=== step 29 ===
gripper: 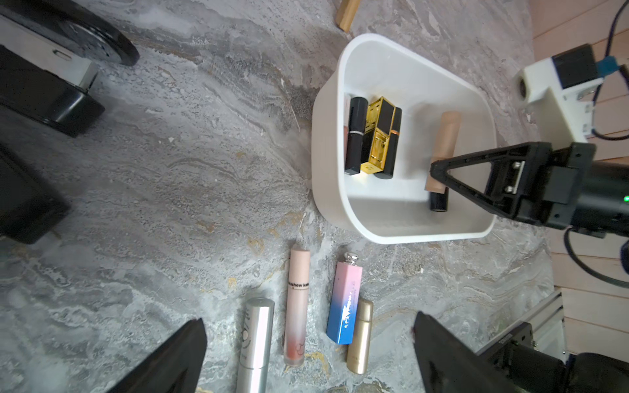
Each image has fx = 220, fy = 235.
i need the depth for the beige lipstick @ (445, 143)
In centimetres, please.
25.2 cm
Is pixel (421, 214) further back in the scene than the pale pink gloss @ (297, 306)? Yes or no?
Yes
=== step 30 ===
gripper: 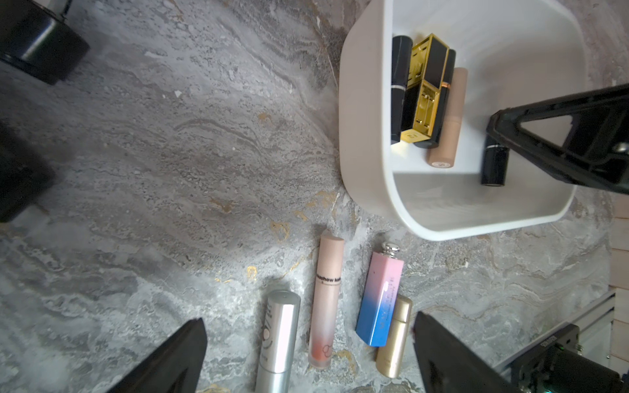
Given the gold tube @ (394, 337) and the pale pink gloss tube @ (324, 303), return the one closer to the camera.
The pale pink gloss tube
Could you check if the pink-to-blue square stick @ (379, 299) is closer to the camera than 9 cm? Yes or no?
No
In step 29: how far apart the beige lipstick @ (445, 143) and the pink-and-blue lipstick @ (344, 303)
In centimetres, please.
20.1 cm
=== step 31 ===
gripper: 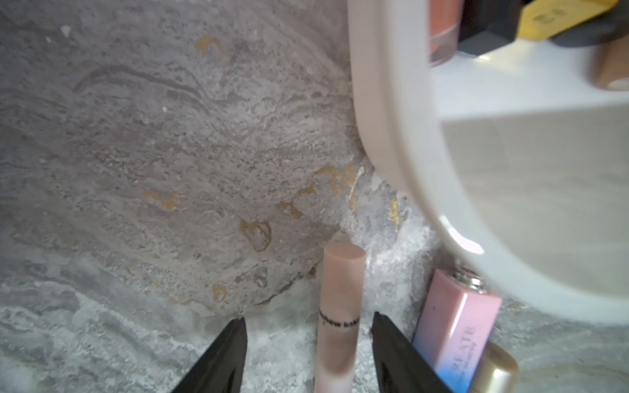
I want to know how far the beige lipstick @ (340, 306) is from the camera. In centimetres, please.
9.0 cm
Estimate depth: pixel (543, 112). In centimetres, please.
9.5 cm
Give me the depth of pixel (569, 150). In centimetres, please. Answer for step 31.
9.9 cm
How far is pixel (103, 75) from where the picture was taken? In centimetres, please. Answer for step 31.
8.5 cm
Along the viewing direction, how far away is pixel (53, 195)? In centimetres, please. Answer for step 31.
9.2 cm
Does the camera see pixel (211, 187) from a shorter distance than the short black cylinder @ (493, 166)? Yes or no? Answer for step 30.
Yes
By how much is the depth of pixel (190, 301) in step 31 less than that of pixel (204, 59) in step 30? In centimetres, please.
2.9 cm
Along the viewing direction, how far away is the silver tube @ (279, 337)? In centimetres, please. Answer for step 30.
14.2 cm
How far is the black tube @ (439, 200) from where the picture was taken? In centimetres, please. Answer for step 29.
29.0 cm
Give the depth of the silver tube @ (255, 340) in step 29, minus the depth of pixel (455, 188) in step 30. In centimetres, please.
-6.5 cm
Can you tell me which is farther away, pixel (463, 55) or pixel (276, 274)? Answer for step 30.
Pixel (463, 55)
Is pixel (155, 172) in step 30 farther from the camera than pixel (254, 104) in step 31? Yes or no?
Yes
